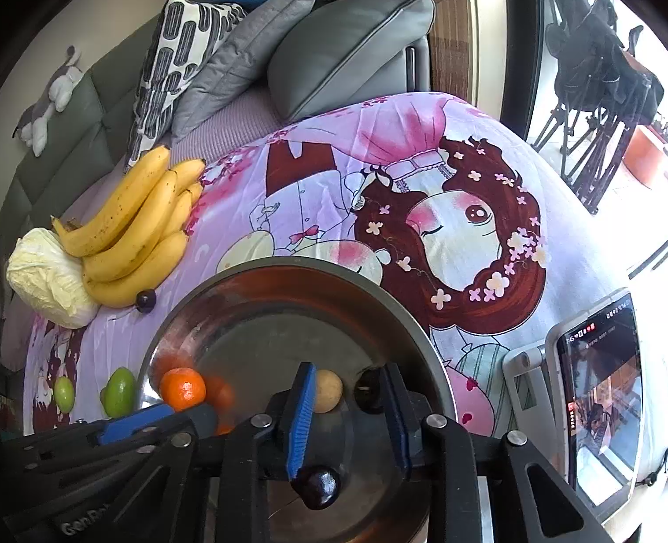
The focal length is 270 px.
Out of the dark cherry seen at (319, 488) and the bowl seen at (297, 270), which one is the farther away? the bowl
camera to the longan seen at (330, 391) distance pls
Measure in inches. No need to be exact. 6 in
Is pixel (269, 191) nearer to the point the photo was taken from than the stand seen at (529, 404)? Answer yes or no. no
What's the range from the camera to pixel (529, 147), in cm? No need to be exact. 23 cm
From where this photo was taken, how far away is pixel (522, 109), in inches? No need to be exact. 20 in
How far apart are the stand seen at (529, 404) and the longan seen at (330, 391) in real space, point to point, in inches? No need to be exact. 5 in
